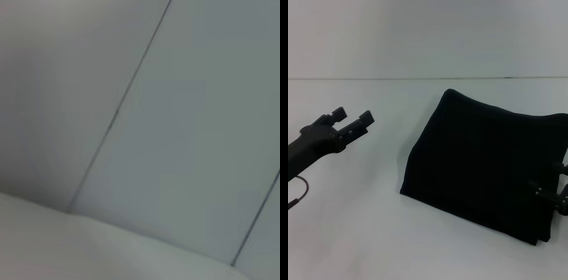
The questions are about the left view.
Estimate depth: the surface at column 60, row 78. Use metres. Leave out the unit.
0.953
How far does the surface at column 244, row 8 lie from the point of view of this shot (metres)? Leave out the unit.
1.054
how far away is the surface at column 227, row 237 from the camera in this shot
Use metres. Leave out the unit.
1.170
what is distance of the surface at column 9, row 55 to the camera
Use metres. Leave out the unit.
0.901
